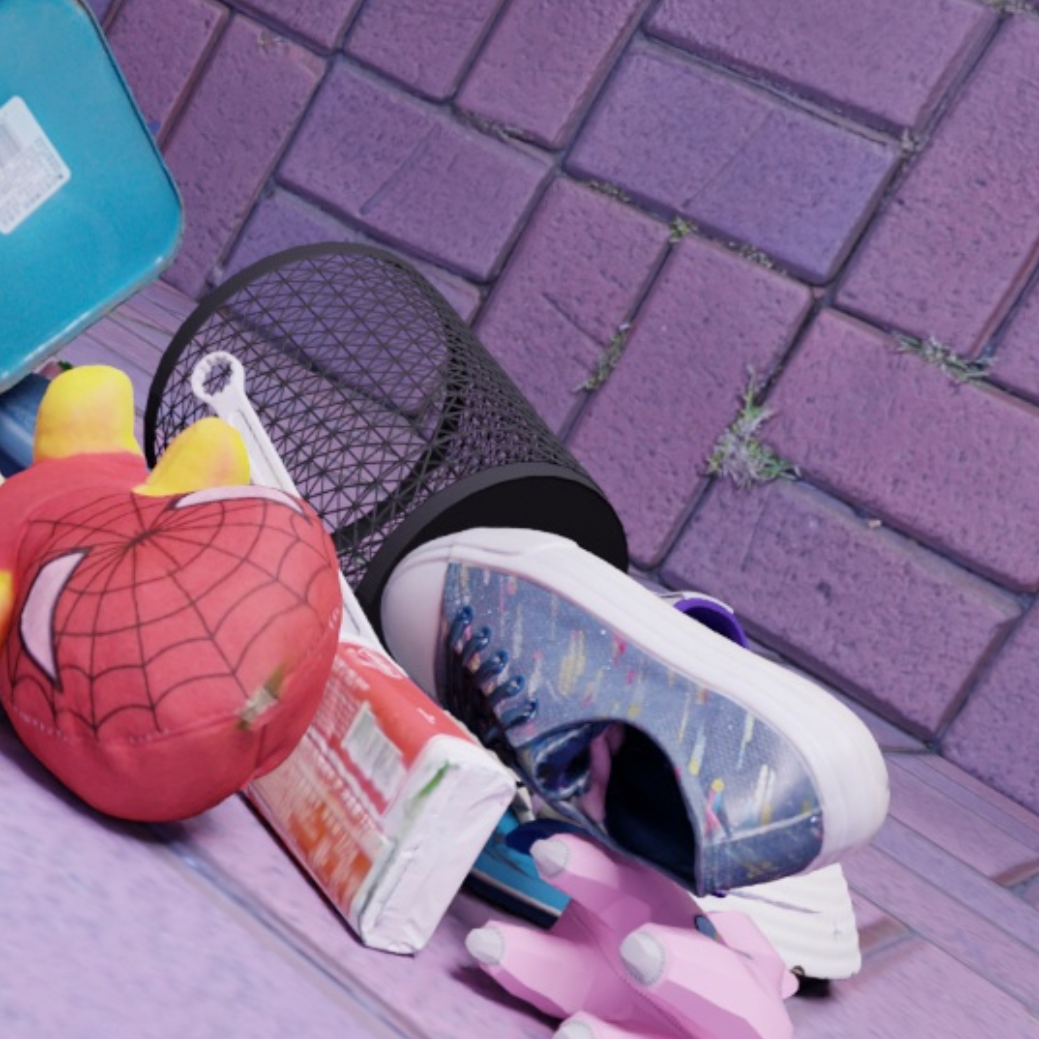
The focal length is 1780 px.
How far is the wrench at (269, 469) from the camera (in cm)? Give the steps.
Opposite edges: (205, 354), (350, 642)
Physical size across the view: about 16.6 cm
Size in pixels = sqrt((350 - 205)^2 + (642 - 354)^2) = 322 px
Depth = focal length * physical size / size in pixels = 1780 * 16.6 / 322 = 91.8 cm
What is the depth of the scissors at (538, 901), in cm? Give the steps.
Opposite edges: (492, 832), (818, 909)
Physical size across the view: about 13.1 cm
Size in pixels = sqrt((818 - 492)^2 + (909 - 832)^2) = 335 px
Depth = focal length * physical size / size in pixels = 1780 * 13.1 / 335 = 69.6 cm
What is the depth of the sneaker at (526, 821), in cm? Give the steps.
Opposite edges: (727, 603), (471, 872)
Physical size across the view: about 17.2 cm
Size in pixels = sqrt((727 - 471)^2 + (872 - 603)^2) = 371 px
Depth = focal length * physical size / size in pixels = 1780 * 17.2 / 371 = 82.5 cm
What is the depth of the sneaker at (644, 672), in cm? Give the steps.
Opposite edges: (394, 566), (865, 844)
Physical size across the view: about 20.0 cm
Size in pixels = sqrt((865 - 394)^2 + (844 - 566)^2) = 547 px
Depth = focal length * physical size / size in pixels = 1780 * 20.0 / 547 = 65.1 cm
